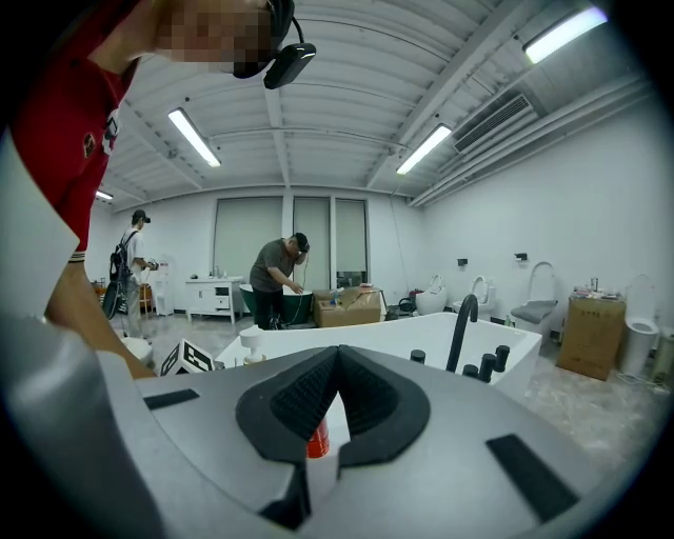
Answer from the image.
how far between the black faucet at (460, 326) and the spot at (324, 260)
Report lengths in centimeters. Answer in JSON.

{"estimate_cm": 323.5}

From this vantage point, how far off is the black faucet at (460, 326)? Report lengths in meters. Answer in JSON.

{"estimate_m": 0.316}

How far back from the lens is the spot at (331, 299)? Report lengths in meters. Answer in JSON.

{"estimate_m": 2.526}

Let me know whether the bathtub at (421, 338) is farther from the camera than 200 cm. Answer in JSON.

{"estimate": false}

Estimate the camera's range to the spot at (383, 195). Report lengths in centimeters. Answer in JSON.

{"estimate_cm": 366.9}

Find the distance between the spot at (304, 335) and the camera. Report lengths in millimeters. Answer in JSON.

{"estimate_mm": 919}

